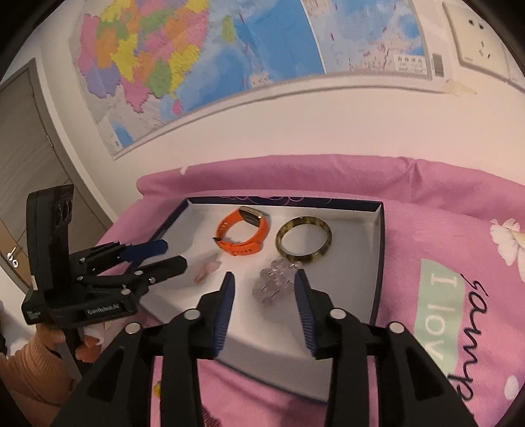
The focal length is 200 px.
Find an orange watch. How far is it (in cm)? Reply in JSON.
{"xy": [246, 214], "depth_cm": 25.1}
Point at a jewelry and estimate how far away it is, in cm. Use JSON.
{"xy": [303, 220], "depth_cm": 23.1}
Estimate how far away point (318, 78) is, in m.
0.191
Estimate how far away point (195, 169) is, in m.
0.394
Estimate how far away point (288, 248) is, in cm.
21.7
